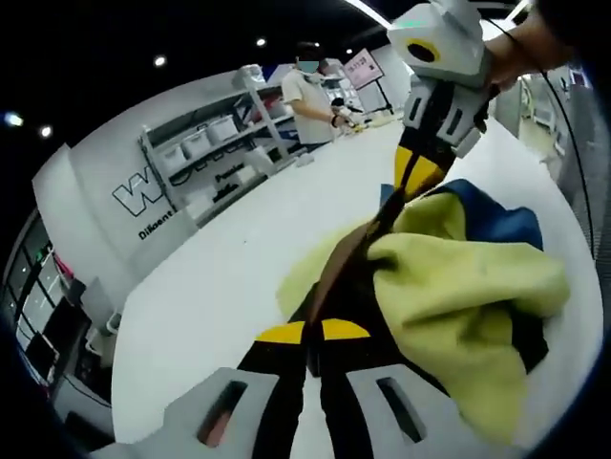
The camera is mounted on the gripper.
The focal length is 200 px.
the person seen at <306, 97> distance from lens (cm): 133.3
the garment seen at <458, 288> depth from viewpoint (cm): 6.7
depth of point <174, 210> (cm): 211.6
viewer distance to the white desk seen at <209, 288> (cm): 32.4
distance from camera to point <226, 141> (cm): 196.1
